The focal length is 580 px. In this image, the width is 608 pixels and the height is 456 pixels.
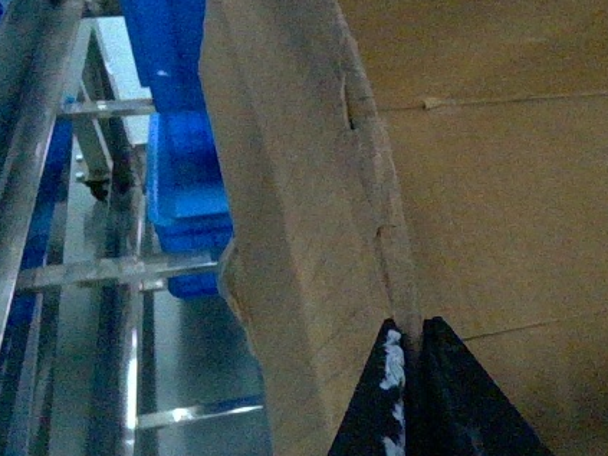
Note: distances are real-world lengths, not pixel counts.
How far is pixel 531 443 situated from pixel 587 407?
25.5 centimetres

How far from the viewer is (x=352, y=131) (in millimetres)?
99

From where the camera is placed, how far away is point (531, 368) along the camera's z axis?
29.0 cm

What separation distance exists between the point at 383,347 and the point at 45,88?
57.8 centimetres

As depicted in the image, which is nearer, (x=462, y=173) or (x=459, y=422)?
(x=459, y=422)

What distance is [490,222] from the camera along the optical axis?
32.5 centimetres

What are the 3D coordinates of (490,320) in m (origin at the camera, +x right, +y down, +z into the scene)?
(0.098, 0.048, 0.299)

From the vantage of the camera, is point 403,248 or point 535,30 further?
point 535,30

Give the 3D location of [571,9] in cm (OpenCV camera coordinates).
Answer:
(14.5, -11.9, 30.1)

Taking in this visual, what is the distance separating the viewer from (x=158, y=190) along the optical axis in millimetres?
897

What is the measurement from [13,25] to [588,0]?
1.752 ft

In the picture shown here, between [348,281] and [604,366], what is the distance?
0.791 ft

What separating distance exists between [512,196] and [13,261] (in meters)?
0.364

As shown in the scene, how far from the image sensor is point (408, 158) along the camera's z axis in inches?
13.12

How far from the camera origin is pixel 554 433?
0.278 metres

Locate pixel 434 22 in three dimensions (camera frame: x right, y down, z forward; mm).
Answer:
(67, -106, 291)

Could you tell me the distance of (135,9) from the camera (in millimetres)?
504

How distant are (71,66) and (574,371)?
569mm

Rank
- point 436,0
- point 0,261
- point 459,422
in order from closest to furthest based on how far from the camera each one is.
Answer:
point 459,422 < point 436,0 < point 0,261

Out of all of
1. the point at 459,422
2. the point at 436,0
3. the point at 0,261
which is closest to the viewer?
the point at 459,422

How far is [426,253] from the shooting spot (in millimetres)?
311

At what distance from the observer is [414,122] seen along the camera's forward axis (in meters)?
0.345
